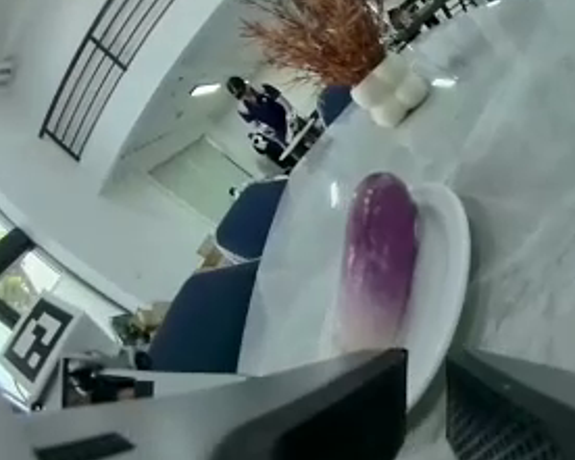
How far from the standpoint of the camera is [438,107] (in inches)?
12.82

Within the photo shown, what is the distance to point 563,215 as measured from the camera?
110mm

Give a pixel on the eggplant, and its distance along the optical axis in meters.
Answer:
(378,261), 0.186 meters

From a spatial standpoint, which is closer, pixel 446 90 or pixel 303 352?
pixel 303 352

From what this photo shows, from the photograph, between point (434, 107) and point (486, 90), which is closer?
point (486, 90)

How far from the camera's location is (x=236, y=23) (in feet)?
13.72

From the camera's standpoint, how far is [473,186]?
0.19m

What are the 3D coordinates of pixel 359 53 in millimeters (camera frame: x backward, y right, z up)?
(-360, 77, 225)

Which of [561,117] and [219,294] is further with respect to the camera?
[219,294]

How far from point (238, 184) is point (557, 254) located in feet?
24.14

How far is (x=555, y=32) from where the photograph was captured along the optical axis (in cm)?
19.2

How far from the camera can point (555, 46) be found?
0.18 m

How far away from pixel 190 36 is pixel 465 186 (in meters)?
4.44

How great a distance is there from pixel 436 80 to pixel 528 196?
34.1cm

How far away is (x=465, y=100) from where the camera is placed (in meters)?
0.27

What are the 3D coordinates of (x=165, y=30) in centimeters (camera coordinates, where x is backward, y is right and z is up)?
(-371.5, -169.0, 237.1)

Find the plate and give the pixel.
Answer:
[444, 269]

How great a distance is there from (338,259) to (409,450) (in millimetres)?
207

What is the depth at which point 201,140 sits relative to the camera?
7.18 metres
